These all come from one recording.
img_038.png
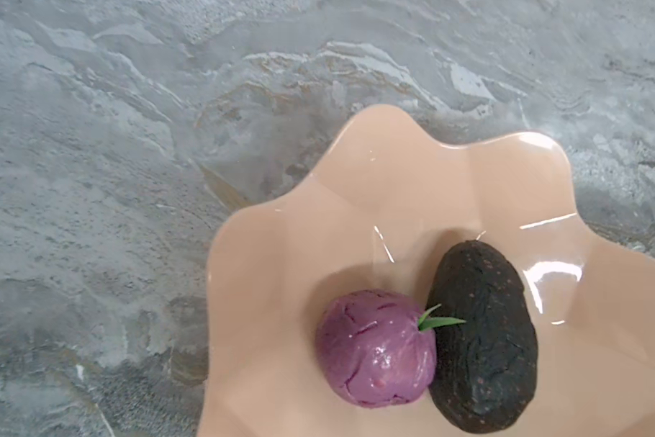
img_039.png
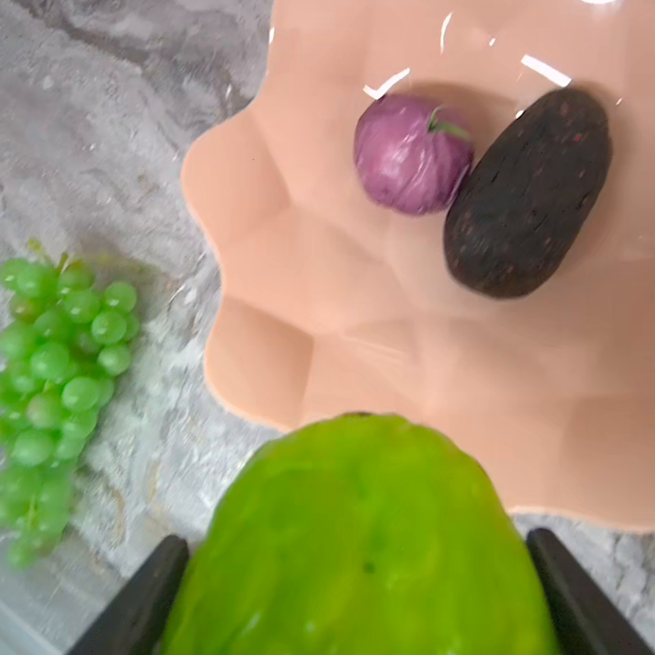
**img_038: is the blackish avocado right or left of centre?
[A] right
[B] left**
A

